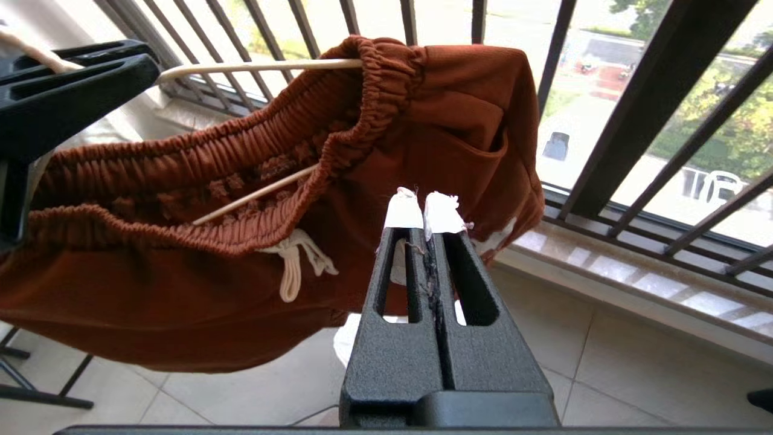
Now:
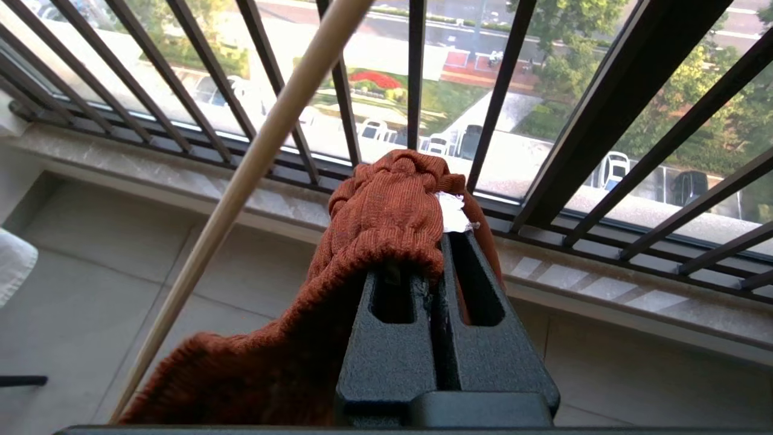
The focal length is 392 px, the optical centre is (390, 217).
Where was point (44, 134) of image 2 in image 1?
[179, 107]
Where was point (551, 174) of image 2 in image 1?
[592, 164]
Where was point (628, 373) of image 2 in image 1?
[669, 372]
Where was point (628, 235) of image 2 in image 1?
[671, 231]
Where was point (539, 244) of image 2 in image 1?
[586, 233]
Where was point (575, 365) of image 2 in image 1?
[614, 356]
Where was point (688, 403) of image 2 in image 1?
[731, 411]
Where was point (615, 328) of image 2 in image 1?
[660, 329]
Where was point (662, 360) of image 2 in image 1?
[708, 367]
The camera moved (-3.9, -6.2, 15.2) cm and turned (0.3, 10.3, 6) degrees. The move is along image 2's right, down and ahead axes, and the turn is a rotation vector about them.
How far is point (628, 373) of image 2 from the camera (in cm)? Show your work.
Same point in image 1: (669, 372)
Lens distortion: small
Without the rotation = (669, 372) rotated by (-0.3, -10.3, -6) degrees = (587, 335)
Disparity in x = 587 − 628 = -41 px
Pixels from centre = 587 − 390 = 197 px
Depth = (focal length × move right − pixels from centre × move ahead) / disparity = (392 × (-3.9) − 197 × 15.2) / (-41) = (-1528.8 − 2994.4) / (-41) = -4523.2 / (-41) = 110.3 cm
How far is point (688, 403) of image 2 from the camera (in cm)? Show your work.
Same point in image 1: (731, 411)
Lens distortion: small
Without the rotation = (731, 411) rotated by (-0.3, -10.3, -6) degrees = (639, 360)
Disparity in x = 639 − 688 = -49 px
Pixels from centre = 639 − 390 = 249 px
Depth = (focal length × move right − pixels from centre × move ahead) / disparity = (392 × (-3.9) − 249 × 15.2) / (-49) = (-1528.8 − 3784.8) / (-49) = -5313.6 / (-49) = 108.4 cm
